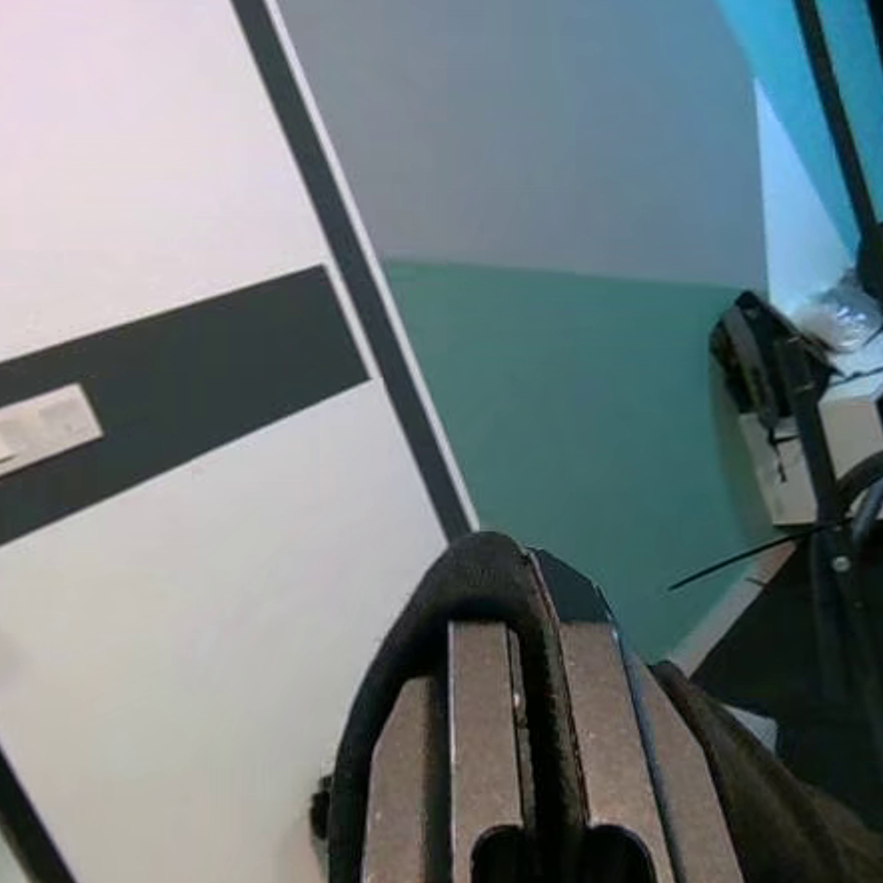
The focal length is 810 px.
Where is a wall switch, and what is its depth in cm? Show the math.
Pixel: (28, 430)
Endpoints: (20, 402), (42, 459)
Size in pixels = √((42 - 20)² + (459 - 402)²) = 61 px
Physical size ≈ 7.9 cm
Distance from the camera = focal length × physical size / size in pixels = 810 × 7.9 / 61 = 104.9 cm
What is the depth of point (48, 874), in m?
1.028
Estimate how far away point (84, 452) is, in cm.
109.2
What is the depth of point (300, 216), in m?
1.342
